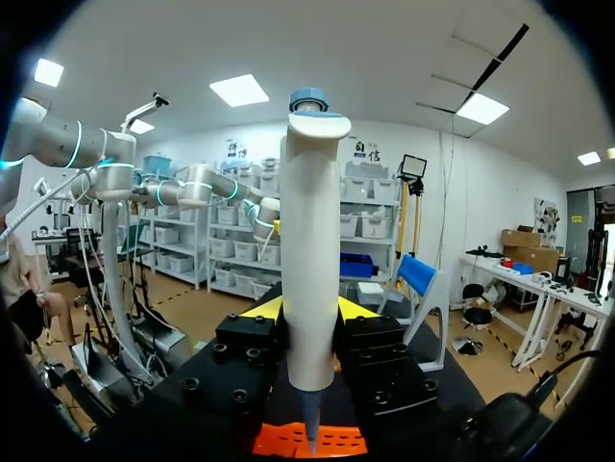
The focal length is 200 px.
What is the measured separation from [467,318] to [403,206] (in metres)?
1.31

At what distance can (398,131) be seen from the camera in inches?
100.65

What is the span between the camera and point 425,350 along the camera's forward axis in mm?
446

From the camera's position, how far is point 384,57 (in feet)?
4.23

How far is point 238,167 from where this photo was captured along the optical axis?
2.40 metres

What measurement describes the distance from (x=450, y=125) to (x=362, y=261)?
237.4 centimetres

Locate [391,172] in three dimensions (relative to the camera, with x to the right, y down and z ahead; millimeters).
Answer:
(1099, -713, 2584)

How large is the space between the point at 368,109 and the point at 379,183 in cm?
111.1

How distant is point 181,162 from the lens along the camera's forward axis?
315.6 centimetres

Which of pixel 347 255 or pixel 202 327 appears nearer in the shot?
pixel 202 327

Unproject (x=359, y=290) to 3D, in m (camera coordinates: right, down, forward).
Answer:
(0.223, 0.303, 0.890)

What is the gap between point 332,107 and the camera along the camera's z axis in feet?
7.88

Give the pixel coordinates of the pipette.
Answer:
[308,242]

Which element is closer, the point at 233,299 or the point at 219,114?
the point at 233,299

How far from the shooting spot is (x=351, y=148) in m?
2.67

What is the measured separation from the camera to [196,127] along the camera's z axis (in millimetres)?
2948

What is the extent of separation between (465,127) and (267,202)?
3.11 metres

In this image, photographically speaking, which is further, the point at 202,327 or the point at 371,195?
the point at 371,195
